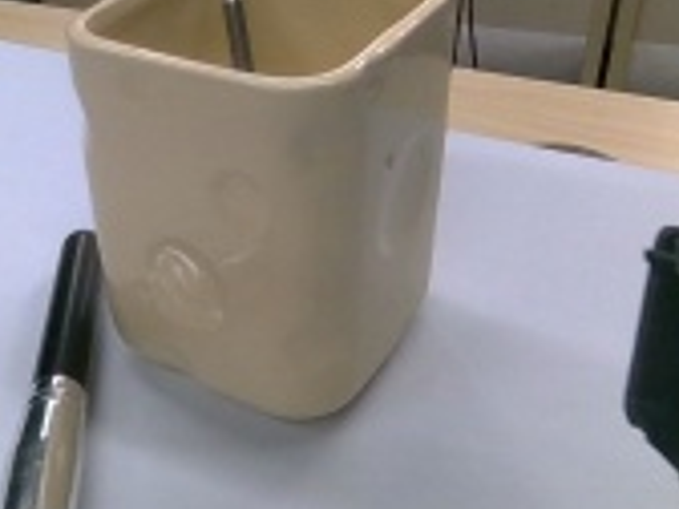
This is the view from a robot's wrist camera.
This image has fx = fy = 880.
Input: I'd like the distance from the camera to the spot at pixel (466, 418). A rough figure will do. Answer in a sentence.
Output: The camera is separated from the spot at pixel (466, 418) by 26 centimeters.
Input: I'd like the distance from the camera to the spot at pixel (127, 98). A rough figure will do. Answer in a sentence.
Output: The camera is separated from the spot at pixel (127, 98) by 20 centimeters.
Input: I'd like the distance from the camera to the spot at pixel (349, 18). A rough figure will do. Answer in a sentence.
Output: The camera is separated from the spot at pixel (349, 18) by 25 centimeters.
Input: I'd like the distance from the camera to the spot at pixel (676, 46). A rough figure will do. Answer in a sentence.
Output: The camera is separated from the spot at pixel (676, 46) by 147 centimeters.
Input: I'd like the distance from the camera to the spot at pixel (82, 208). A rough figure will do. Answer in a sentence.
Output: The camera is separated from the spot at pixel (82, 208) by 34 centimeters.
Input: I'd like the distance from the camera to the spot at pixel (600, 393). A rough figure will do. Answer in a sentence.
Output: The camera is separated from the spot at pixel (600, 393) by 27 centimeters.
